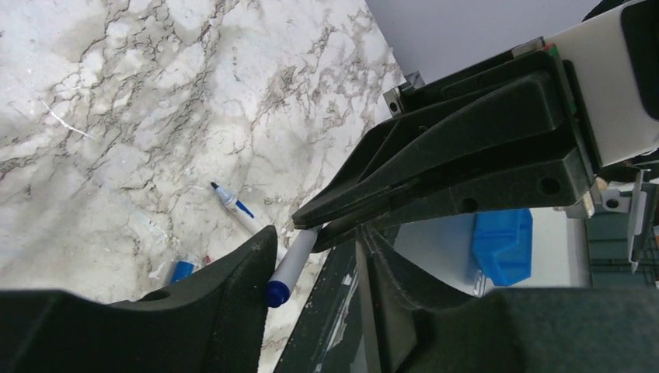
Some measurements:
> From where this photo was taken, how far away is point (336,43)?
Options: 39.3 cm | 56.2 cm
56.2 cm
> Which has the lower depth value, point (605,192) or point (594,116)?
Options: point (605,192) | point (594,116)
point (594,116)
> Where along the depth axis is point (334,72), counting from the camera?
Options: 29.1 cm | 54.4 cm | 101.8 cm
54.4 cm
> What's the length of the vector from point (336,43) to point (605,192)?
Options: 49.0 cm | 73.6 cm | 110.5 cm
73.6 cm
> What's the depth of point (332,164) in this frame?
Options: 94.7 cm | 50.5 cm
50.5 cm
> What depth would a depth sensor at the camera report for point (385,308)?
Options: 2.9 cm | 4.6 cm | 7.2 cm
7.2 cm
